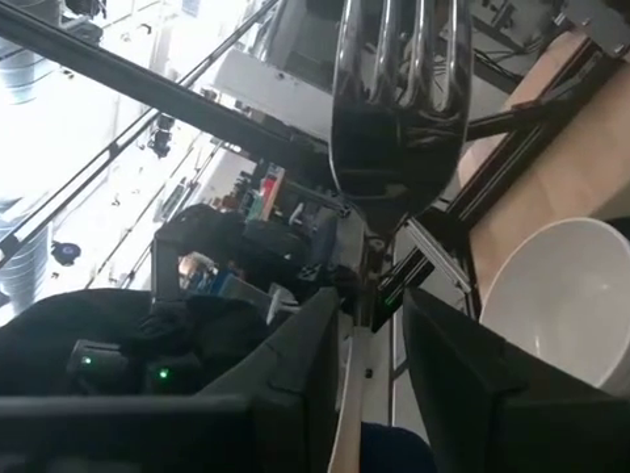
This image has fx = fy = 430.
Query: Determine whether the fork @ 395,97 is within 3 cm of the end-effector fingertips. (Y/N)
Result: N
